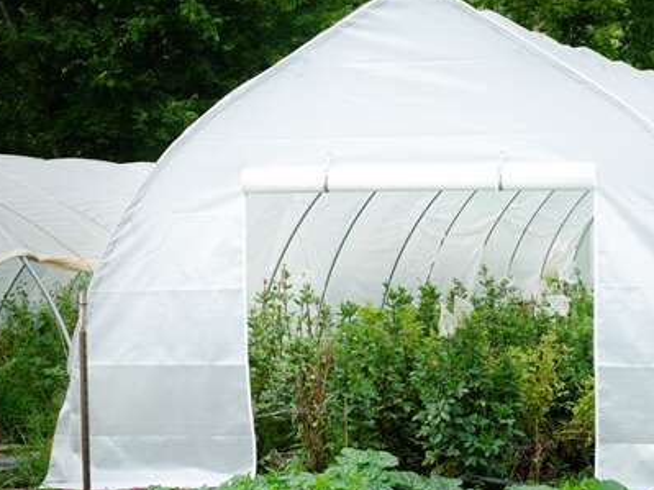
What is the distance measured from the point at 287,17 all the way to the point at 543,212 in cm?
1053

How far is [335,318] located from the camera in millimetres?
13509

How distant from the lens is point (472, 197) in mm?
14835

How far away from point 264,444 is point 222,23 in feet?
49.2

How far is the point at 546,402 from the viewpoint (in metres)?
9.62

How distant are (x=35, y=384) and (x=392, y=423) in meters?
3.96

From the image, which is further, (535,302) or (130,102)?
(130,102)

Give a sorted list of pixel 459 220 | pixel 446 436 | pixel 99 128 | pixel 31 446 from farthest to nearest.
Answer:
pixel 99 128, pixel 459 220, pixel 31 446, pixel 446 436

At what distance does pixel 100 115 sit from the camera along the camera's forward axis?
24.1 meters

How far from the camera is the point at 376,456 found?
25.9 ft

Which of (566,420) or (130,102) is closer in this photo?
(566,420)

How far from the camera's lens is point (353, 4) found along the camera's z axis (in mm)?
27207

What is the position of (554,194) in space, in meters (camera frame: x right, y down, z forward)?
(2.33, -0.52, 15.60)

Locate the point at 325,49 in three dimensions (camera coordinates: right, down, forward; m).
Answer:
(-0.01, -1.31, 10.33)

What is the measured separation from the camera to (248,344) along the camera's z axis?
10.4 metres

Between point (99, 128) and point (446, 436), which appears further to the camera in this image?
point (99, 128)

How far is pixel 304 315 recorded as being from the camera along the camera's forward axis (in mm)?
10674

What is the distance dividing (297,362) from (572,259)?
696 centimetres

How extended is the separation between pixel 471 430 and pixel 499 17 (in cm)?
286

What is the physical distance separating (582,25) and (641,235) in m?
18.0

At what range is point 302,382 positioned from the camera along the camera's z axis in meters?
9.72

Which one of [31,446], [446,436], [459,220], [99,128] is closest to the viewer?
[446,436]

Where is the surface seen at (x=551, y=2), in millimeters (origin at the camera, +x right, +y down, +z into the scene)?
(3752, -4058, 25471)
